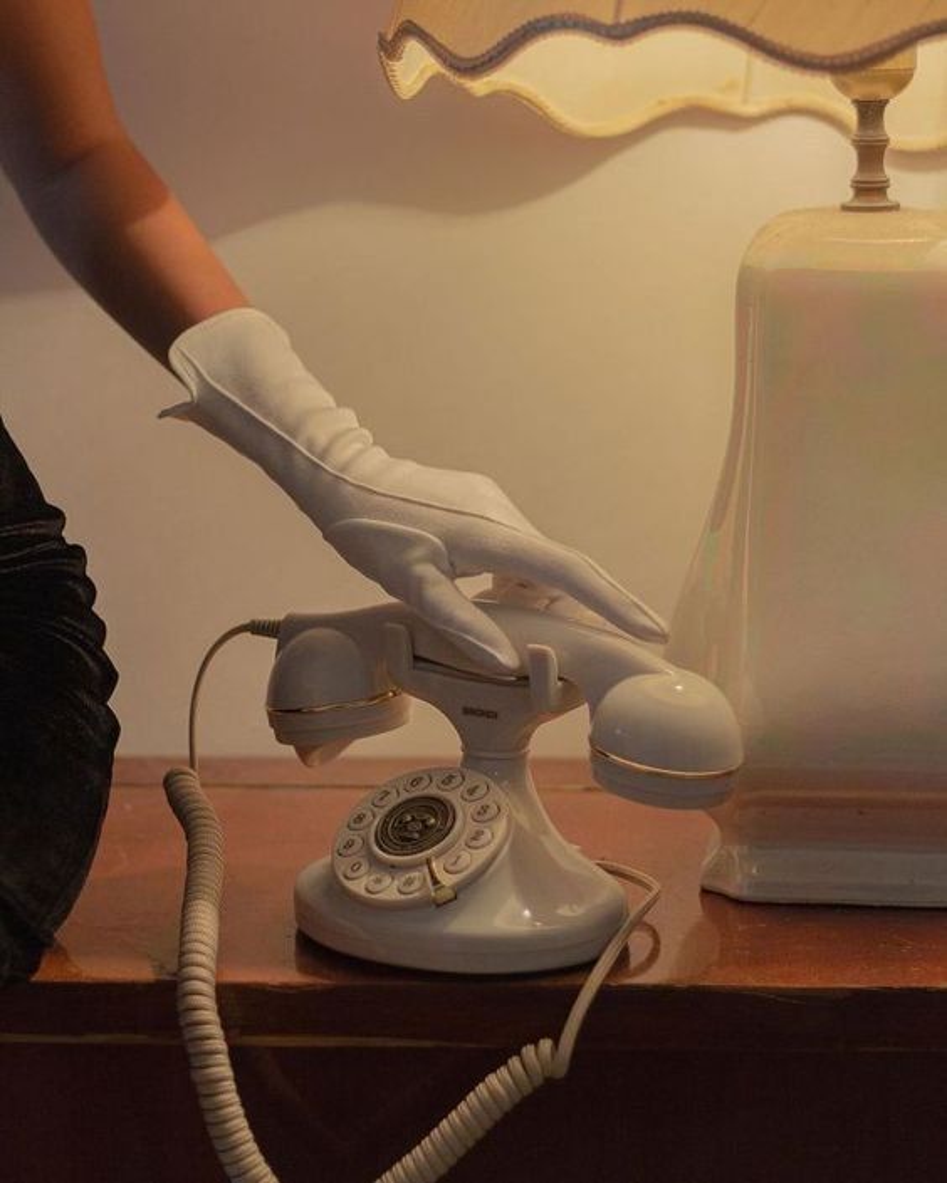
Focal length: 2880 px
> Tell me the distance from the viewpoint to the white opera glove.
about 1.40m
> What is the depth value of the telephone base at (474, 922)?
about 1.35m
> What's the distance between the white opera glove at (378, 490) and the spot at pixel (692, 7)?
about 0.28m
